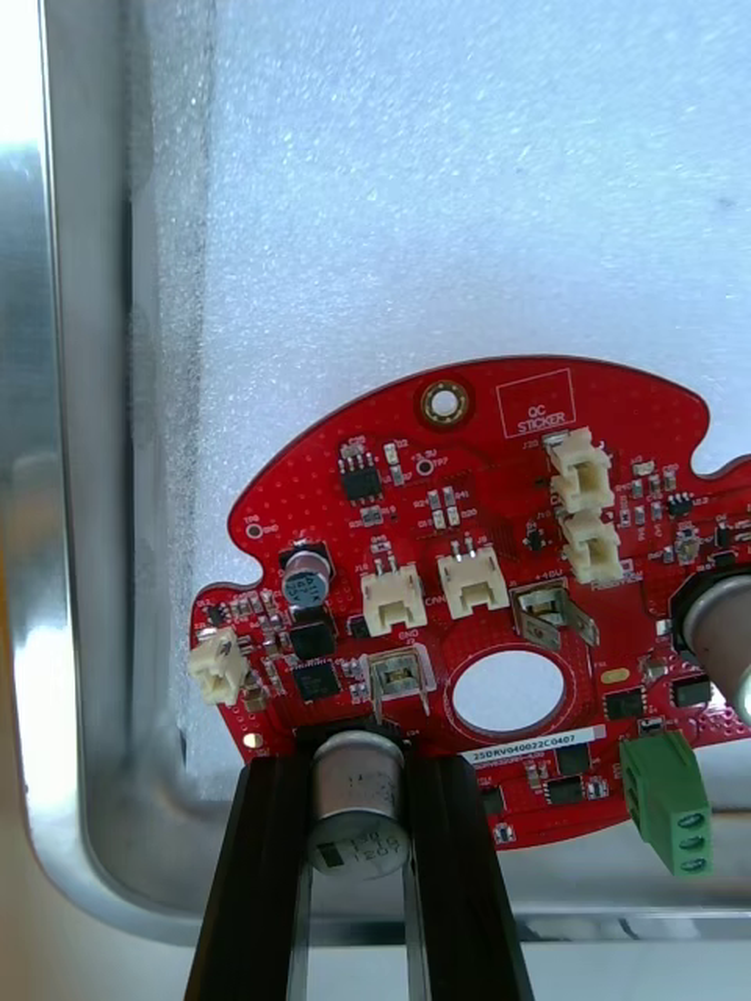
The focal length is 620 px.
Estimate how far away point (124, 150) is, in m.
0.10
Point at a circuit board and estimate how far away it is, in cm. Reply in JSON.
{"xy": [468, 532], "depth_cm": 10.9}
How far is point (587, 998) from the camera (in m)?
0.21
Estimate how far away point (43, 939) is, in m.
0.16
